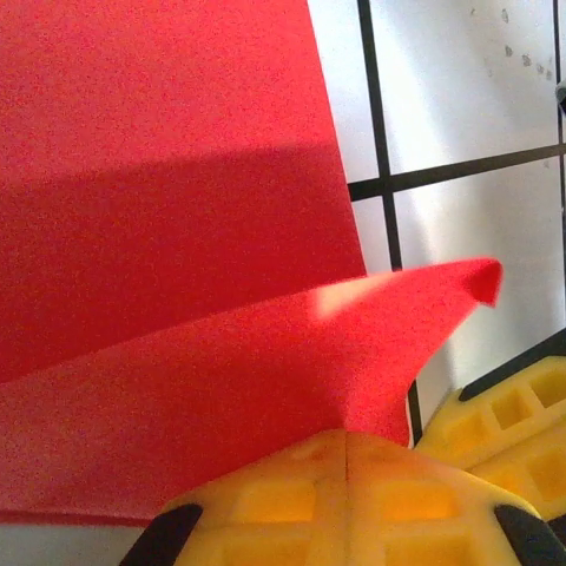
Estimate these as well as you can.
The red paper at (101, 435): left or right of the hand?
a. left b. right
a.
